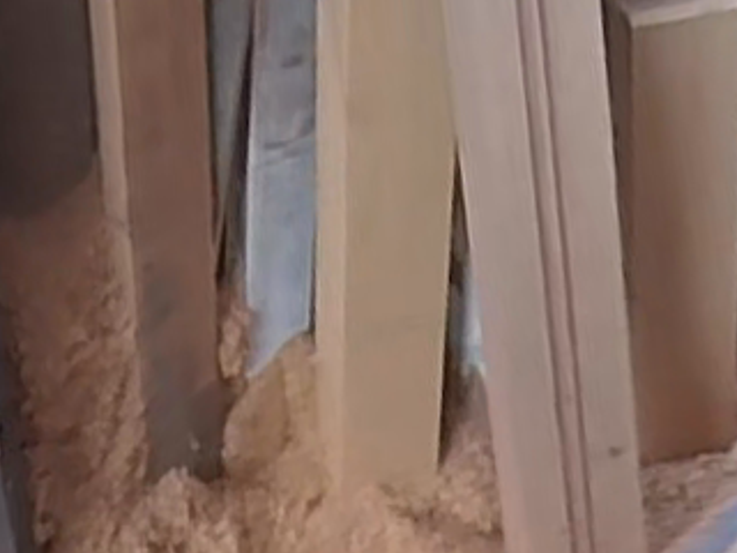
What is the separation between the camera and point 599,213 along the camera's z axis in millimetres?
1078

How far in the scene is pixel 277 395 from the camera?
4.293 ft

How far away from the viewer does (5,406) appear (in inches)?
40.04

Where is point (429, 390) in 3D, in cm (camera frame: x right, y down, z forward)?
(5.5, 10.6, 131.3)

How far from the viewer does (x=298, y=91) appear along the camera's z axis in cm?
117.3

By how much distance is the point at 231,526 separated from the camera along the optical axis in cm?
123.9

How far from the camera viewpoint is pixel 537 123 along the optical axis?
1048 mm

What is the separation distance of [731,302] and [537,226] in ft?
1.153

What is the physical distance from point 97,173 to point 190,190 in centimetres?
9.4

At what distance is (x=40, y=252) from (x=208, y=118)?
177 mm

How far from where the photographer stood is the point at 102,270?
1.103 meters

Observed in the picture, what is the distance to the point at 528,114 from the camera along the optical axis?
1045 millimetres

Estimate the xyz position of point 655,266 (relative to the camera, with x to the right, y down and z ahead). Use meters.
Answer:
(0.256, -0.010, 1.302)

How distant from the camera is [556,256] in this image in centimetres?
108.4

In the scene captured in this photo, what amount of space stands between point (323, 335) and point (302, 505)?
0.534 feet

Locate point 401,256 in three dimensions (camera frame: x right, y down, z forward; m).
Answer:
(0.028, -0.017, 1.229)

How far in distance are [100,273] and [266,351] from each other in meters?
0.231
